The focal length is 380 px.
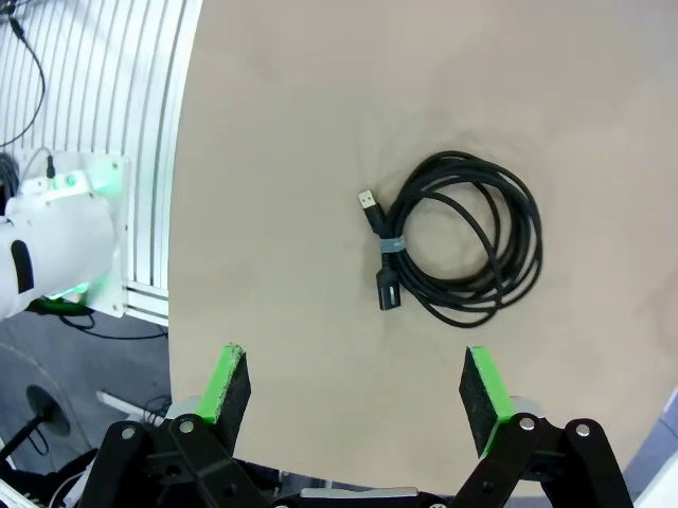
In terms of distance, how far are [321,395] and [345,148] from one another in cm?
23.1

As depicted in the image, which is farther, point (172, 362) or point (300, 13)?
point (172, 362)

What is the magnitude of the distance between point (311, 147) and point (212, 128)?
0.087 metres

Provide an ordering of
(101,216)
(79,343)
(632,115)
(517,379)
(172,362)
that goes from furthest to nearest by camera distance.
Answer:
(79,343) > (101,216) > (172,362) > (517,379) > (632,115)

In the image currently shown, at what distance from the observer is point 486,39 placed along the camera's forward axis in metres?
0.258

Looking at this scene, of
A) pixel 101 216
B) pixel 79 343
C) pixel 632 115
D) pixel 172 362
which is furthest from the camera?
pixel 79 343

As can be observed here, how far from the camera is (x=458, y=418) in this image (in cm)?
35.7

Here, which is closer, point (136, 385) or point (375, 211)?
point (375, 211)

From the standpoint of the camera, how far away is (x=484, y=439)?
104 mm

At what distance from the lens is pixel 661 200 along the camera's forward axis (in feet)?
0.900

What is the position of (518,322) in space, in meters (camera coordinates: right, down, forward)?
(0.161, 0.054, 0.322)

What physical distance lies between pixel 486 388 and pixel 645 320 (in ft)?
1.108

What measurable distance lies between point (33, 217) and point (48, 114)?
21.8cm

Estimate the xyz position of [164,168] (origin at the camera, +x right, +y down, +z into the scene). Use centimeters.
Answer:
(-22.8, -12.1, 45.8)

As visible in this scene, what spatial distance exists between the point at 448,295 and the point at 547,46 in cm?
22.7

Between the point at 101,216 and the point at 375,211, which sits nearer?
the point at 375,211

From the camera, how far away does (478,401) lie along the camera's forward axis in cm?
11.5

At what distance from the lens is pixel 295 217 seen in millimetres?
314

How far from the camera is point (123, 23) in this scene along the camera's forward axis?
15.92 inches

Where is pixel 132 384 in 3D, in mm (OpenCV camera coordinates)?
(-962, 569, 1557)

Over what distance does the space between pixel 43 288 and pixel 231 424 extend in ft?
1.349

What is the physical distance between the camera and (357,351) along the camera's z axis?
0.345 metres

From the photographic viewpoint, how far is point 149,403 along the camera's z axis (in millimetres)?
1575
